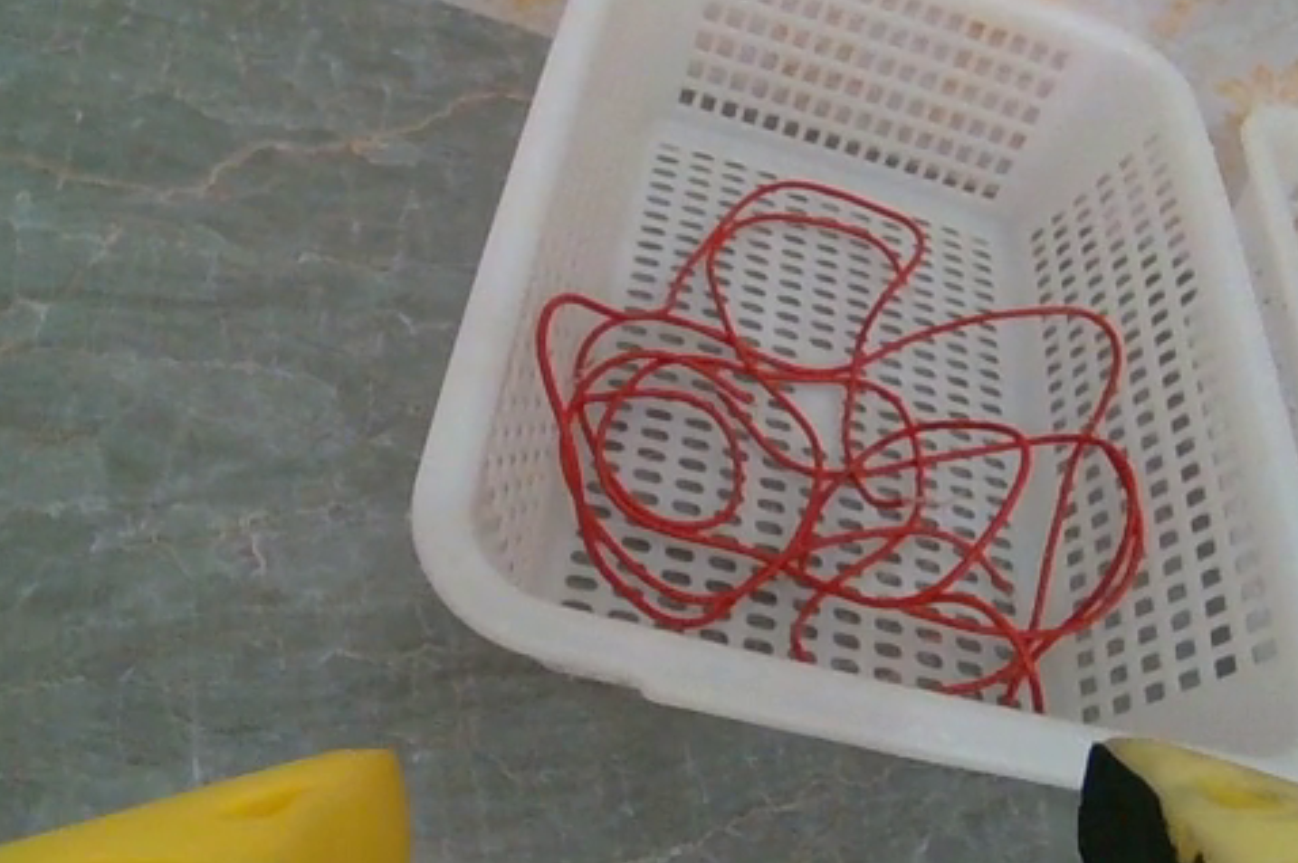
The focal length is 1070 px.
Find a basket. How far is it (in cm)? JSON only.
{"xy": [745, 42], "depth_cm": 48.1}
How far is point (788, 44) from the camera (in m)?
0.481
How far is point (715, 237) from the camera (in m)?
0.465
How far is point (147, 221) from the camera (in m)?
0.398
